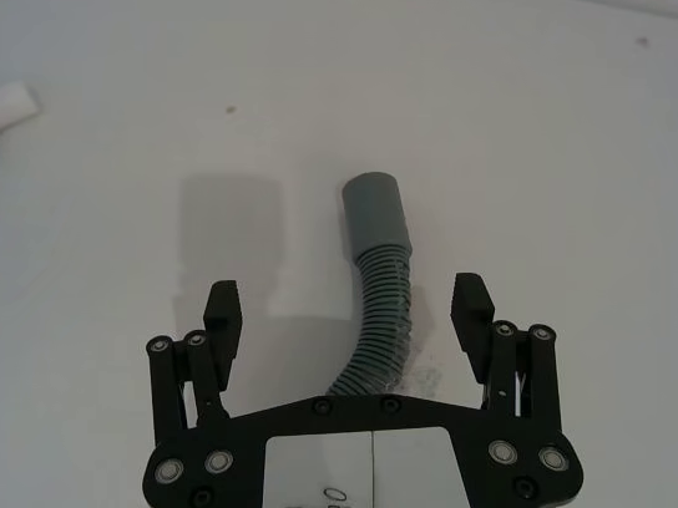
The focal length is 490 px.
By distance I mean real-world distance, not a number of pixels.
measured distance the spot at (111, 309) to the spot at (107, 375)	0.030 m.
distance the spot at (86, 313) to the spot at (305, 131)	0.145 m.
the spot at (332, 76) depth	0.290 m.
camera range to the spot at (529, 50)	0.320 m.
the spot at (305, 131) z-depth	0.271 m.
the spot at (111, 309) range from camera	0.224 m.
camera depth of the spot at (242, 3)	0.315 m.
the spot at (107, 375) camera range	0.212 m.
